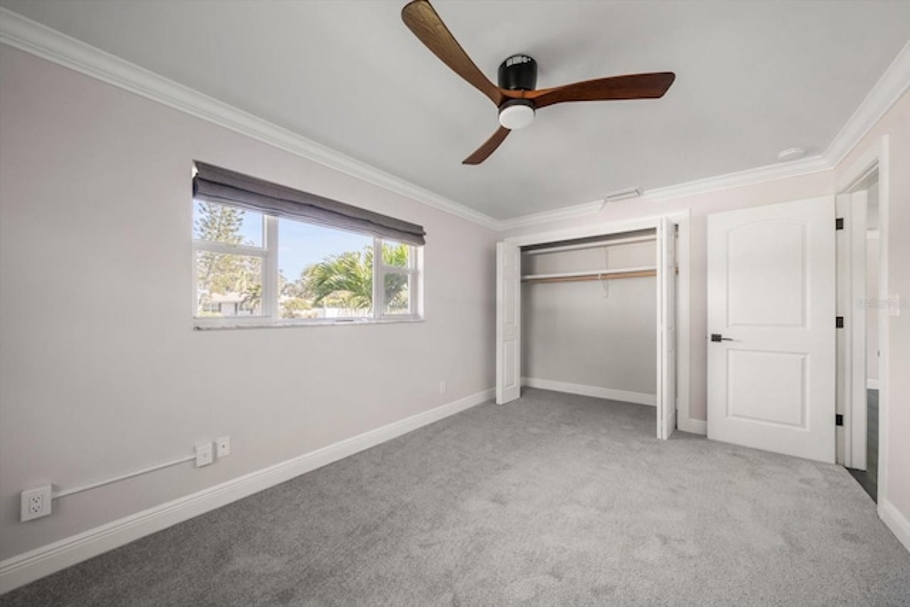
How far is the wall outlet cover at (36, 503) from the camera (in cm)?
151.2
